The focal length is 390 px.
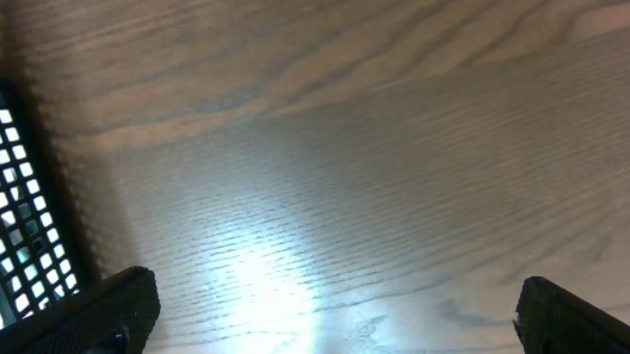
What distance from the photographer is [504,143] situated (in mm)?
282

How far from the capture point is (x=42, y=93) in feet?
0.917

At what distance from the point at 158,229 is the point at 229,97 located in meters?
0.118

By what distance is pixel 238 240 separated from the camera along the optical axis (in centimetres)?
30.6

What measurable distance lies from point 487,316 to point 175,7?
33.8 centimetres

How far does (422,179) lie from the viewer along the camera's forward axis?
0.952 ft

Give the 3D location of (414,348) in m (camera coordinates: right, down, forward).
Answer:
(0.085, 0.146, 0.330)

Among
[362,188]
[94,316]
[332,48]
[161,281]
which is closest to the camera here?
[94,316]

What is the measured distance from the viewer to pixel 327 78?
27.2 cm

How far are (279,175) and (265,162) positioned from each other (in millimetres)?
14

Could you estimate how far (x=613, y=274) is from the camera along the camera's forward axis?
0.308 m

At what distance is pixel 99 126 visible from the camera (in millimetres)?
285

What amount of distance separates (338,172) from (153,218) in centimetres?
14.6

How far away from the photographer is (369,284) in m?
0.314

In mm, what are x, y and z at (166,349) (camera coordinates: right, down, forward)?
(-123, 144, 334)

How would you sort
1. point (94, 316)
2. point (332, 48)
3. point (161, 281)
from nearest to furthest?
point (94, 316) → point (332, 48) → point (161, 281)

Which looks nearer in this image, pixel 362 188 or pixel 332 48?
pixel 332 48

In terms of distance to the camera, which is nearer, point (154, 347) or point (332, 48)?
point (332, 48)

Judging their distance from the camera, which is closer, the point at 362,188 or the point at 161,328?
the point at 362,188

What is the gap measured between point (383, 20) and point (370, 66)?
0.104ft

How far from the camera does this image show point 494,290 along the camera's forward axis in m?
0.314

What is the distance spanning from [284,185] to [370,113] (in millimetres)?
83

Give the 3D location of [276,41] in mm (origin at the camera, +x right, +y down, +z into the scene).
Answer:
(-27, -94, 267)
